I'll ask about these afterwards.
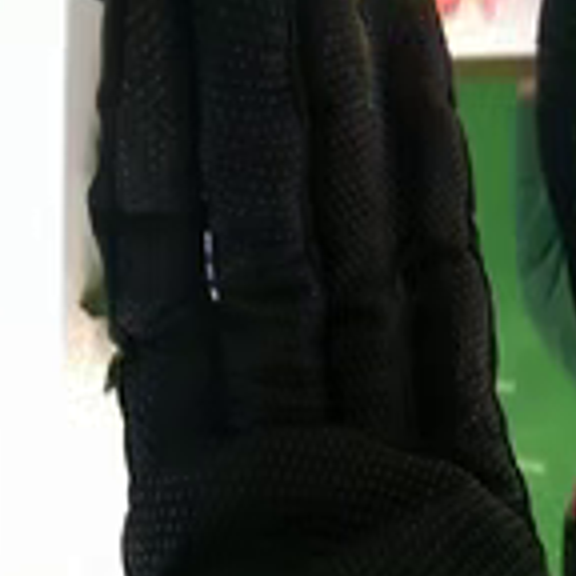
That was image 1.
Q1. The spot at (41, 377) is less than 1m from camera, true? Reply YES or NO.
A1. NO.

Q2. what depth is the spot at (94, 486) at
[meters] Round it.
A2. 2.9

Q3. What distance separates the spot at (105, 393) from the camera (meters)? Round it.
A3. 2.9

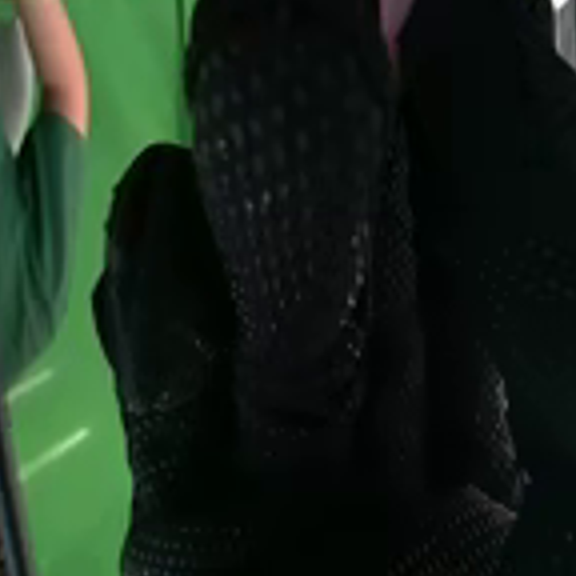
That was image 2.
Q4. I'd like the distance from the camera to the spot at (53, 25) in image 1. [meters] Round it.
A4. 2.6

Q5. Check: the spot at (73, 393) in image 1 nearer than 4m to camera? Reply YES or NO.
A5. YES.

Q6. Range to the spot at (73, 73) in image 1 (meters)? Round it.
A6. 2.6

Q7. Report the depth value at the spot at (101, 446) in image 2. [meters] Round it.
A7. 1.2

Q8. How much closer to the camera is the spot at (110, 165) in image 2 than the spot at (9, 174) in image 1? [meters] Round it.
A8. 1.5

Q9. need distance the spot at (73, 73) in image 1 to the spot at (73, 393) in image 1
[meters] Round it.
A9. 1.0

